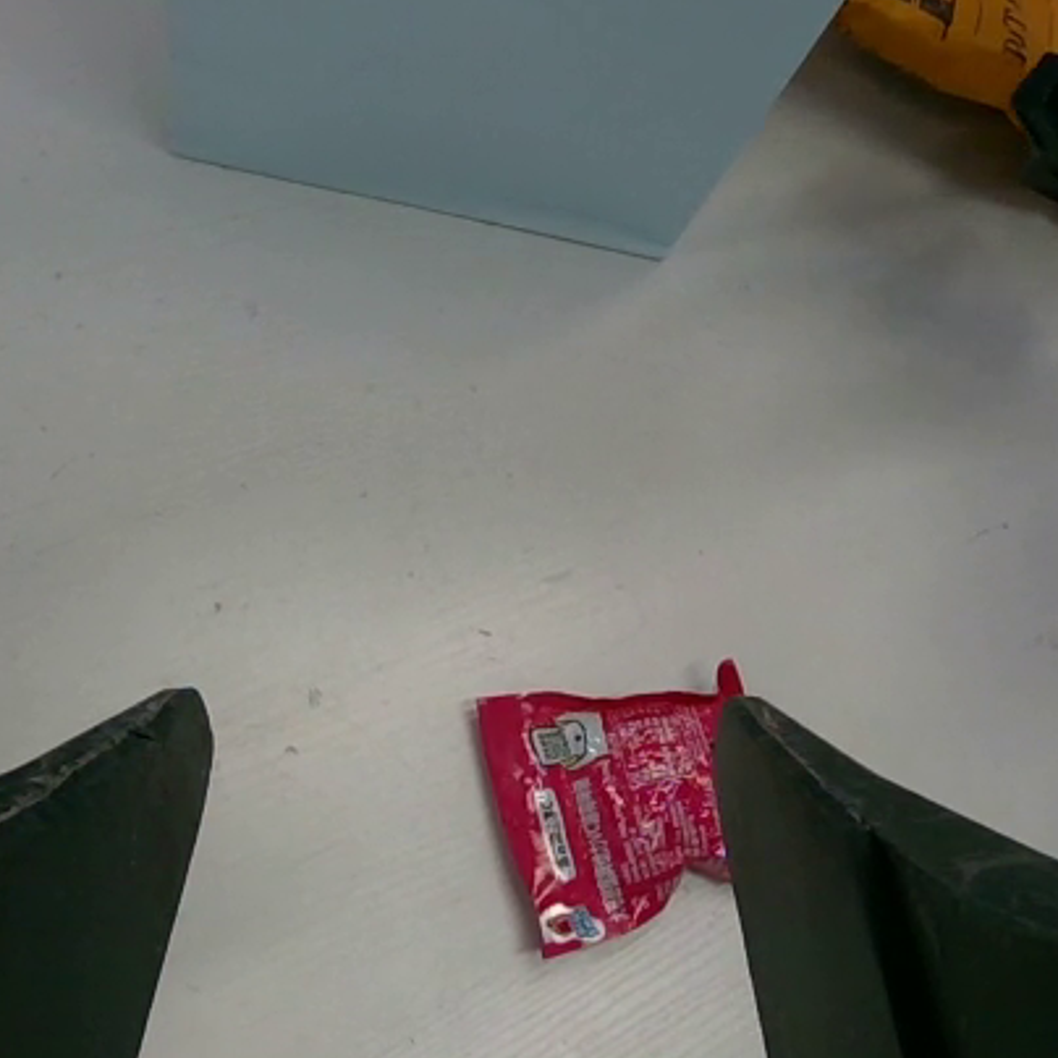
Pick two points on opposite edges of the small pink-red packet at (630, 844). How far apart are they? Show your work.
Real span ~ 7.7 cm
Edges: (609, 701), (642, 924)
Apparent span = sqrt((642 - 609)**2 + (924 - 701)**2) = 225 px
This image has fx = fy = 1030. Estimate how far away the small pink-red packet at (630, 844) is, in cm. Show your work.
Distance = focal length * real span / apparent span = 1030 * 7.7 / 225 = 35.2 cm
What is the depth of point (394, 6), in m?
0.327
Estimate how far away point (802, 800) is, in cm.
10.5
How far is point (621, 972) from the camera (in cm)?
35.0
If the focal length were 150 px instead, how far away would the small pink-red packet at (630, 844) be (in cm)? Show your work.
Distance = focal length * real span / apparent span = 150 * 7.7 / 225 = 5.1 cm
